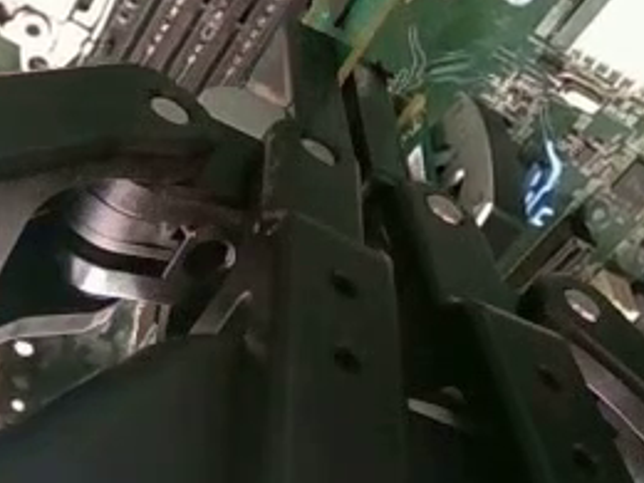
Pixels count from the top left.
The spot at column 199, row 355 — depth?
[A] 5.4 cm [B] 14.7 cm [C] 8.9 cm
[C]
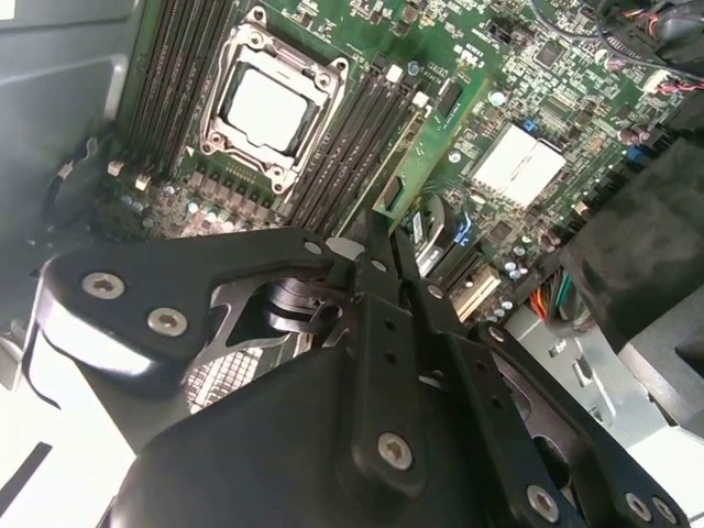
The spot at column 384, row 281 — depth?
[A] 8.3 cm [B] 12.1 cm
[B]
